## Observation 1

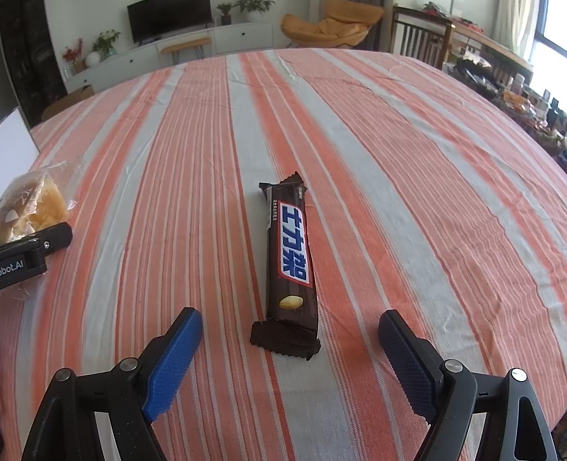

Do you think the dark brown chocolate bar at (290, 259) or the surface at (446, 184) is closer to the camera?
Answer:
the dark brown chocolate bar at (290, 259)
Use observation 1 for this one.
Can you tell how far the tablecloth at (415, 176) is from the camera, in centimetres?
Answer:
19 cm
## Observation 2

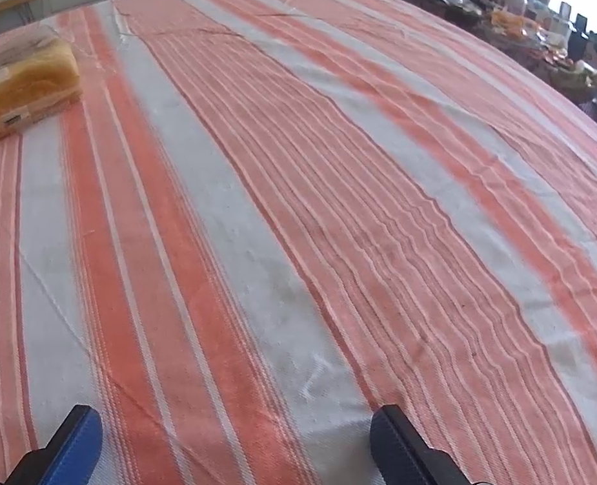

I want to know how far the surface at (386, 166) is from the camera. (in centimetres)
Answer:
21 cm
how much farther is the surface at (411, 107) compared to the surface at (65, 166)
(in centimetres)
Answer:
7 cm
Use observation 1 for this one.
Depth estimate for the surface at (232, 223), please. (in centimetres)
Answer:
16 cm
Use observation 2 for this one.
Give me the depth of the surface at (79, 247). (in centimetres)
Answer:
15 cm
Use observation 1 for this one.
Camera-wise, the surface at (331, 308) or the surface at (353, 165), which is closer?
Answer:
the surface at (331, 308)
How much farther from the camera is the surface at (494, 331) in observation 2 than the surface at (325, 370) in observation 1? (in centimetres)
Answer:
4 cm
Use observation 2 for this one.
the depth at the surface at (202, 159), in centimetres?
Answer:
20 cm
